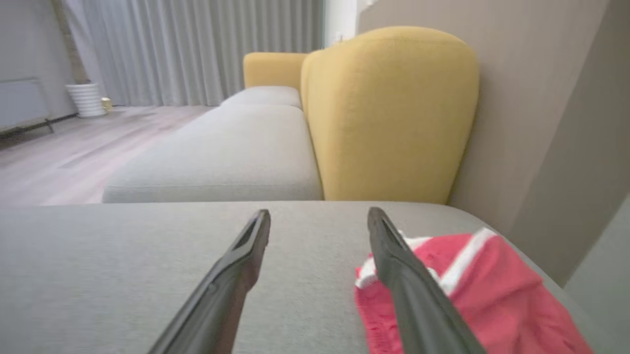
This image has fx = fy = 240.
**Is point (583, 242) nearer to the camera than point (70, 73), or the other way round?**
point (583, 242)

**Has point (497, 289) got more than 3 in of space between it and the camera? True or false?**
True

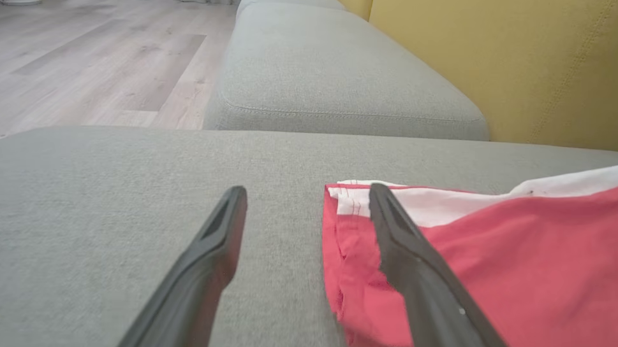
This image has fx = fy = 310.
**Is point (602, 3) nearer to the camera than point (493, 269), or the other way round?**
point (493, 269)

**Has point (505, 310) got more than 4.1 in of space between it and the camera? True or false?**
True

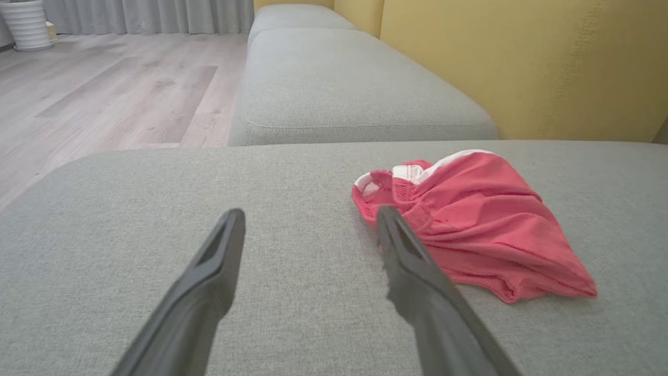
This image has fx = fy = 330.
**Is point (315, 1) nearer to the camera than point (74, 186), or the other way round?**
point (74, 186)

**Has point (541, 274) got more than 5 in of space between it and the camera? True or false?**
True

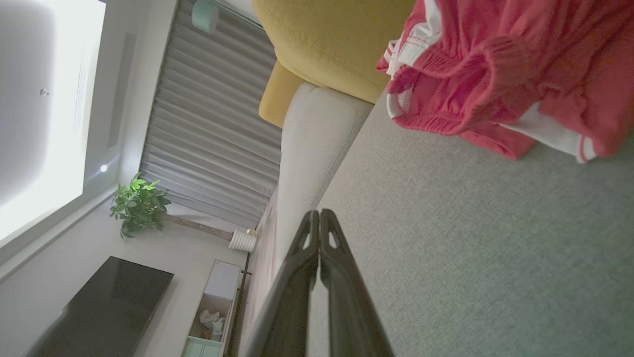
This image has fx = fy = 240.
**Is point (207, 96) nearer to the camera than point (494, 61), or the other way round?**
point (494, 61)

**Has point (129, 69) got more than 200 in of space between it and the camera? True or false?**
False

